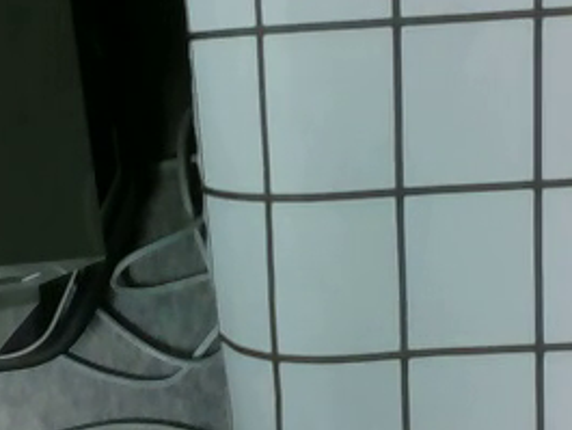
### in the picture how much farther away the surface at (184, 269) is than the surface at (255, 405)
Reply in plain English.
It's 69.4 cm farther away.

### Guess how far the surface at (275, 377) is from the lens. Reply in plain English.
Close to 39.8 cm.

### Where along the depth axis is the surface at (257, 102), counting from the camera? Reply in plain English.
Maybe 38.5 cm.

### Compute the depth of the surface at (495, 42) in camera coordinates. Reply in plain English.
I'd say 38.5 cm.

